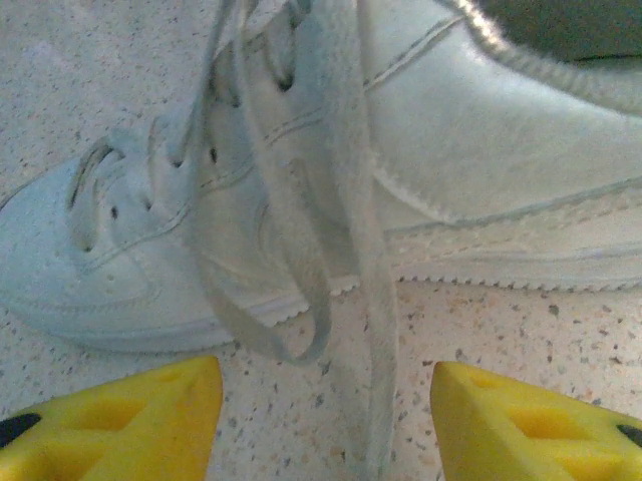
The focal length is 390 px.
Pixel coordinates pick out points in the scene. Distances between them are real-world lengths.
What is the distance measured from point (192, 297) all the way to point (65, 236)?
0.141 feet

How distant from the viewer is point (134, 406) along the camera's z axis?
0.071m

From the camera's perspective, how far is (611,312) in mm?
132

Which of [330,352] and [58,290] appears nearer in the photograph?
[58,290]

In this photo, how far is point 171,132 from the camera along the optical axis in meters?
0.095

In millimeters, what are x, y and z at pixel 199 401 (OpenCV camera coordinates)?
(-25, 33, 80)

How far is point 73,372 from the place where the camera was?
17.6 centimetres

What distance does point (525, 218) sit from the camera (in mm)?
83

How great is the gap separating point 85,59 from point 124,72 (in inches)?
1.74

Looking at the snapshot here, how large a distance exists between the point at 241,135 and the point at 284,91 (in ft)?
0.051

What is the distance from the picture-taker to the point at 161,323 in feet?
0.419

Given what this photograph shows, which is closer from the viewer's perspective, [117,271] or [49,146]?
[117,271]

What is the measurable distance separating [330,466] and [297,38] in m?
0.133

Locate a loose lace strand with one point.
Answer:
(376, 331)

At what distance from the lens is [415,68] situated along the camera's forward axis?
65mm

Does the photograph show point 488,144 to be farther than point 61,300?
No

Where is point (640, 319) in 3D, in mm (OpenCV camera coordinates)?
(107, 27, 129)

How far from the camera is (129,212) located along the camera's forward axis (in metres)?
0.104
